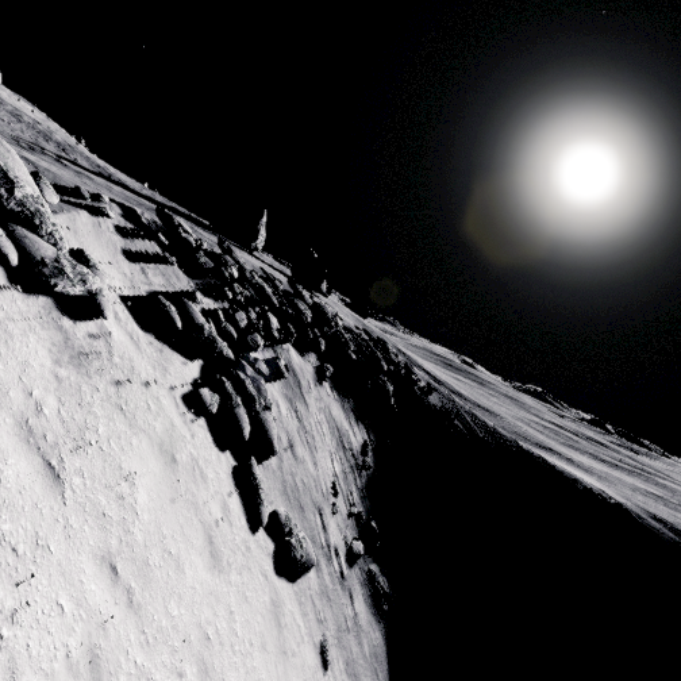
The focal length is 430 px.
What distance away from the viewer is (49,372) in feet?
23.6

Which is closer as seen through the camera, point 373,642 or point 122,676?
point 122,676

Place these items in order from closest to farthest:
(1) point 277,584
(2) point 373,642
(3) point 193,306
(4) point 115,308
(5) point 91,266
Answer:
1. (5) point 91,266
2. (4) point 115,308
3. (1) point 277,584
4. (3) point 193,306
5. (2) point 373,642

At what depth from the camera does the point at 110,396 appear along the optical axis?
8326 mm

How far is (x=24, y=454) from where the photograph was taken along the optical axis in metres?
5.99

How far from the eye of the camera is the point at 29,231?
799 cm

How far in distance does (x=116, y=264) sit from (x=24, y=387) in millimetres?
5913

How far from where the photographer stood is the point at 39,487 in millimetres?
6005

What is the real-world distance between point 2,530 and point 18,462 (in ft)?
3.07

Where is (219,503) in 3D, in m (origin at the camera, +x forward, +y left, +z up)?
(10.51, 2.95, -3.91)

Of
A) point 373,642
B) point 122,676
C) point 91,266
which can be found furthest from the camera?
point 373,642

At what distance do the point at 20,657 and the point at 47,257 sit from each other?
20.7ft

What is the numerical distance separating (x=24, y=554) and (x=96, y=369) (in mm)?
3727

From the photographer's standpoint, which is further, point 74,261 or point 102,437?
point 74,261

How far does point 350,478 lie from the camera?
2038 centimetres

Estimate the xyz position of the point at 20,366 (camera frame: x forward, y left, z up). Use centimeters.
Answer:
(663, 500, -40)

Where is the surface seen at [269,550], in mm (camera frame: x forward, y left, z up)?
(12112, 1991, -5778)

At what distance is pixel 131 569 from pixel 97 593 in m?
0.83

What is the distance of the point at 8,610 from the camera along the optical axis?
4.89 meters

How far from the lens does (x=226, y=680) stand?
8.31 m

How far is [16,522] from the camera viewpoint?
5.44 meters

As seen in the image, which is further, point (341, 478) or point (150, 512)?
point (341, 478)

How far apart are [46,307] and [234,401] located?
19.4ft
